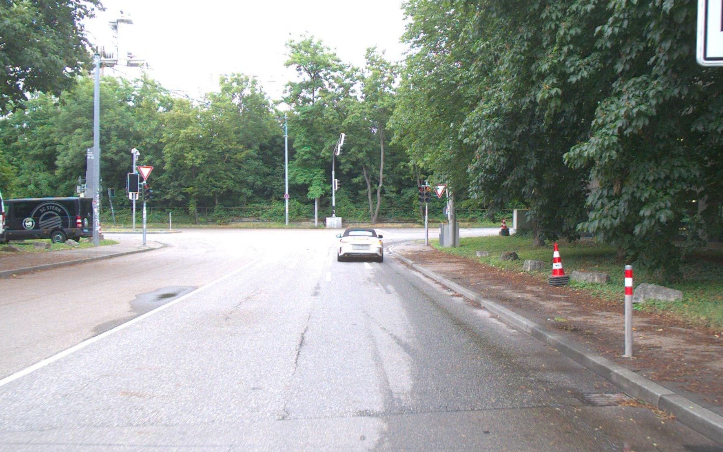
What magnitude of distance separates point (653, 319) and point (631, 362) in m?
3.33

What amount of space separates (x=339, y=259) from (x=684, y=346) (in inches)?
788

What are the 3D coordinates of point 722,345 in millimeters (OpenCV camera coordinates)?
(4237, 1336, 7634)

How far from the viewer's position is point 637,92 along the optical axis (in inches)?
424

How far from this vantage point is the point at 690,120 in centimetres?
1202

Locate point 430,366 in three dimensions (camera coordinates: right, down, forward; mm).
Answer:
(757, 1467, 7174)

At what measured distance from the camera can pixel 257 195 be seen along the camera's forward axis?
215 ft

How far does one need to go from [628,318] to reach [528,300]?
2.73m

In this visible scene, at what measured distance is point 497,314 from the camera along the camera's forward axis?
37.2 feet

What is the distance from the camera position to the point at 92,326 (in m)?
9.87

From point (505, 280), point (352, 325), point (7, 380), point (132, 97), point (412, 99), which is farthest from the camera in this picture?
point (132, 97)

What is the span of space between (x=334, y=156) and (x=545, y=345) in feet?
174

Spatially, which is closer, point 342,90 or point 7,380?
point 7,380

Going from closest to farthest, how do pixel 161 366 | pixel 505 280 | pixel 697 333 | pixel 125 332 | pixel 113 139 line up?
pixel 161 366 < pixel 697 333 < pixel 125 332 < pixel 505 280 < pixel 113 139

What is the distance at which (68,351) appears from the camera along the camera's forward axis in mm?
7965

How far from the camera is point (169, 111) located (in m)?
65.3

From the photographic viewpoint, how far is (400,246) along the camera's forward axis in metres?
37.6

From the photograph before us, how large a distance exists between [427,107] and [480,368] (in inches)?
779

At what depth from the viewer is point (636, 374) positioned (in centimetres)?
632

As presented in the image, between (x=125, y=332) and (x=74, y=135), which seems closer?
(x=125, y=332)

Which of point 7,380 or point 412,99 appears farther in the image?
point 412,99

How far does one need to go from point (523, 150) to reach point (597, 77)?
14.2 ft

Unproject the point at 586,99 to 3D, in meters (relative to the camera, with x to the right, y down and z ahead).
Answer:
(4.71, -2.53, 13.72)
